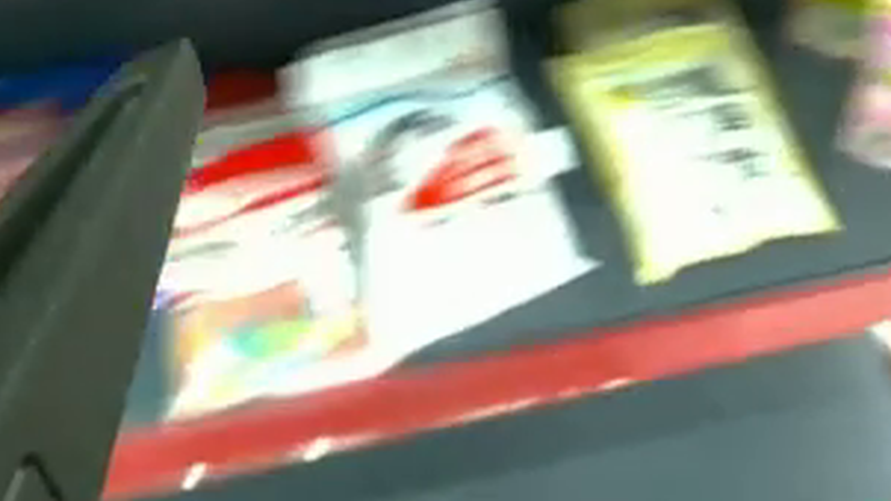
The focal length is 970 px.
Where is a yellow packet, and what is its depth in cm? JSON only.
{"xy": [671, 104], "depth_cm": 68.2}
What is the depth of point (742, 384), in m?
0.98
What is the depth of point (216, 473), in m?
0.57
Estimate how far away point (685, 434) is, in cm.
95.2
